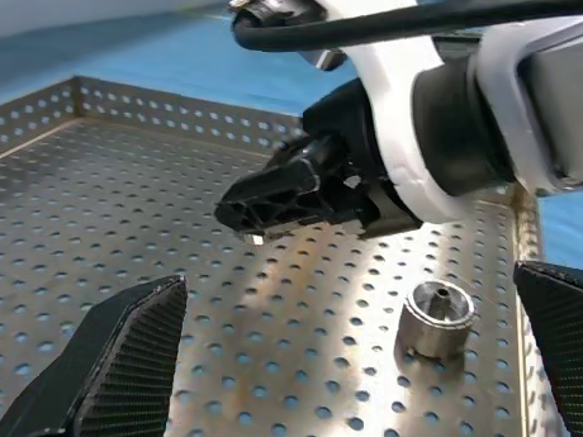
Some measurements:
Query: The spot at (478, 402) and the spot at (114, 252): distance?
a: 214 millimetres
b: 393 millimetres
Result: a
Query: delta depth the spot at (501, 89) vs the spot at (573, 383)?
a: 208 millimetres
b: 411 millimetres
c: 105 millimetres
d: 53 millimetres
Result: d
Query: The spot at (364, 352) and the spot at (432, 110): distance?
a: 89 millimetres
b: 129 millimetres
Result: b
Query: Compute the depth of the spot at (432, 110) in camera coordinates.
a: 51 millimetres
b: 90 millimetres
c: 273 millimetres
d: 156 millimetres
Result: d
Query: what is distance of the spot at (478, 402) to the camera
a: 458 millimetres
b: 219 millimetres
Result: b
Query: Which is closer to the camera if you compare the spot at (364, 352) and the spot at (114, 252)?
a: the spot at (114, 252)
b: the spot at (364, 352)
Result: b
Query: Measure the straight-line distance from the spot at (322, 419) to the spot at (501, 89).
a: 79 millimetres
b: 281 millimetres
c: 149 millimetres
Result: c
